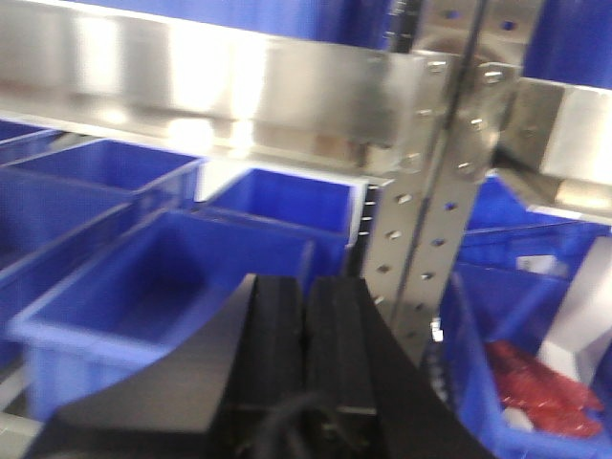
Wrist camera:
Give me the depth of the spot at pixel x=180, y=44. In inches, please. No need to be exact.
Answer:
I'd estimate 15 in.
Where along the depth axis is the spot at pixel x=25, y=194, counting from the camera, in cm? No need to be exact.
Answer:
About 107 cm.
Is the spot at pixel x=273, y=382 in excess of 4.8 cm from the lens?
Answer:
yes
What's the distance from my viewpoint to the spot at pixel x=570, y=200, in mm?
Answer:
The depth is 403 mm.
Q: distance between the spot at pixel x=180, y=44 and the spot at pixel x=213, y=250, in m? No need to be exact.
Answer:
It's about 0.68 m.
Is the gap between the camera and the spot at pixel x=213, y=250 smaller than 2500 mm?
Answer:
yes
